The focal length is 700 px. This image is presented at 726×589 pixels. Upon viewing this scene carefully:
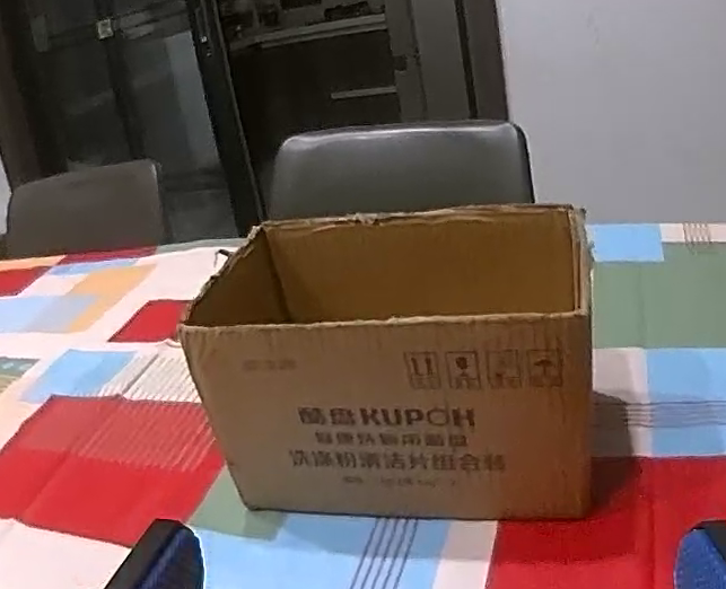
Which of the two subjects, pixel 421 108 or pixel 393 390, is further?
pixel 421 108

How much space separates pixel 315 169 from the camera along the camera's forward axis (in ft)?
3.19

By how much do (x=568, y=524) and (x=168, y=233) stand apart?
2.660ft

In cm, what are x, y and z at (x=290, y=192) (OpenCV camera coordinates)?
(-10.4, -14.6, 98.8)

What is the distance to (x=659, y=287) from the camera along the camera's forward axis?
0.64 m

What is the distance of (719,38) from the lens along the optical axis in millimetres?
1282

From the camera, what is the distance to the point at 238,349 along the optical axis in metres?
0.39

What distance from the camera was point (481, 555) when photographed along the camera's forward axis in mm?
395

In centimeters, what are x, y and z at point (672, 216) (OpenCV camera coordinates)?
(71.8, -19.1, 151.0)

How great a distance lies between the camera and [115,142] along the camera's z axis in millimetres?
2020

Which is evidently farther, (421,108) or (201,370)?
(421,108)

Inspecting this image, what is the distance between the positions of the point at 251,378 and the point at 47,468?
284 millimetres

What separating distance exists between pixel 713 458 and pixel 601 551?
0.369 ft

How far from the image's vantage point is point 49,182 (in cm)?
112.7

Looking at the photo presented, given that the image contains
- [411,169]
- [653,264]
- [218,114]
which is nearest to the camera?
[653,264]

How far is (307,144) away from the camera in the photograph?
978mm

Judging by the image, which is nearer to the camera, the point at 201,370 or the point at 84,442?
the point at 201,370

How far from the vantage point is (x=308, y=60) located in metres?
3.64

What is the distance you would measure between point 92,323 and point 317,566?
0.52 meters

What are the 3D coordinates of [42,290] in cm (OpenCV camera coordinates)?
(-47.8, -1.0, 96.1)

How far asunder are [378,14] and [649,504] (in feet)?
11.33

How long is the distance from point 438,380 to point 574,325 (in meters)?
0.08

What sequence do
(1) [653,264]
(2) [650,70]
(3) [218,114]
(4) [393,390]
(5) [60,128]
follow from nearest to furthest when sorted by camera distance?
(4) [393,390]
(1) [653,264]
(2) [650,70]
(3) [218,114]
(5) [60,128]
